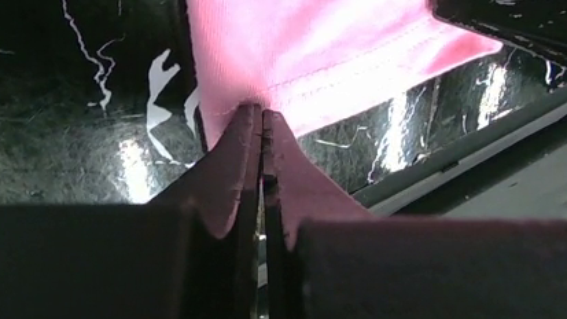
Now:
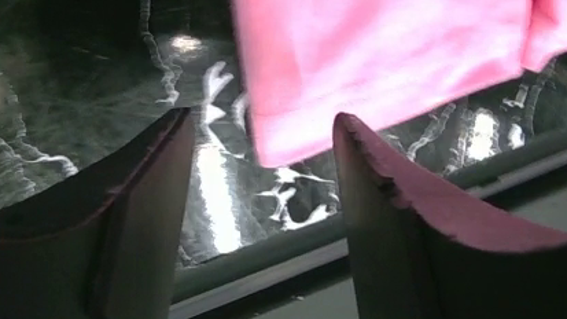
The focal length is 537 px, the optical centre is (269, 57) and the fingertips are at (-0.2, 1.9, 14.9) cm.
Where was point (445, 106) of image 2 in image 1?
[419, 86]
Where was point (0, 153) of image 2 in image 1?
out of view
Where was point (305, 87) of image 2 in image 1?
[266, 73]
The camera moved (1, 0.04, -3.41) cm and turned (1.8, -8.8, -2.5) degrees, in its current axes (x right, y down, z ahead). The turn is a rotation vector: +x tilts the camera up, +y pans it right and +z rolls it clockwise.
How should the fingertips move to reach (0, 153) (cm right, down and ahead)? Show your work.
Same point in image 1: out of view, so can't triangulate
Estimated depth ≈ 15.5 cm
Right of the camera = (x - centre x) × depth / focal length = (0 - 269) × 15.5 / 537 = -7.8 cm
Down from the camera = (y - centre y) × depth / focal length = (153 - 57) × 15.5 / 537 = 2.8 cm
From the fingertips = (right, down, depth) - fingertips = (-7.8, 2.8, 15.5) - (-0.2, 1.9, 14.9) = (-7.6, 0.9, 0.6) cm
Between the fingers? no
